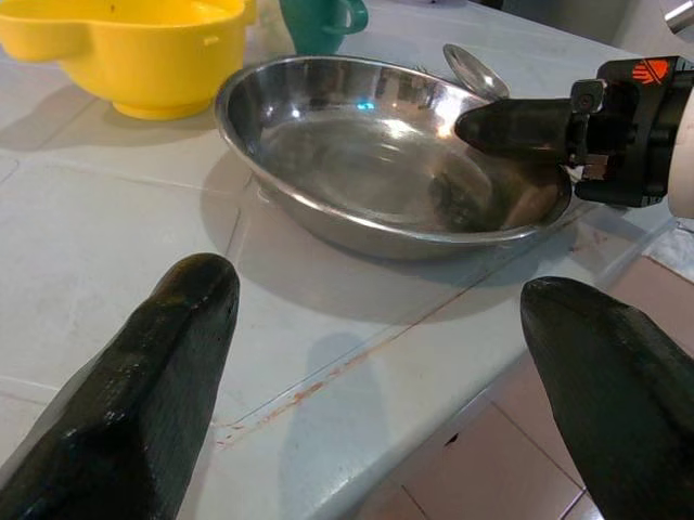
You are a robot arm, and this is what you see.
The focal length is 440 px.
Q: The spot at pixel (455, 190) or the spot at pixel (558, 377): which one is farther away from the camera?
A: spot at pixel (455, 190)
Q: Estimate how far from the lens the spot at pixel (365, 213) is. Give it in cm. Number only.
A: 21.9
Q: Check whether the distance from the camera to the spot at pixel (254, 415) is below 30 cm. Answer yes or no.
A: yes
Q: Can you tell how far the spot at pixel (177, 369) is from the camera, in cm? Number only.
A: 6.5
Q: Please identify which of the spot at pixel (488, 302) and the spot at pixel (68, 164) is nearest the camera.
A: spot at pixel (488, 302)
Q: What's the distance between the spot at pixel (455, 190) and the spot at pixel (558, 377), in cm? Number only.
A: 16.9
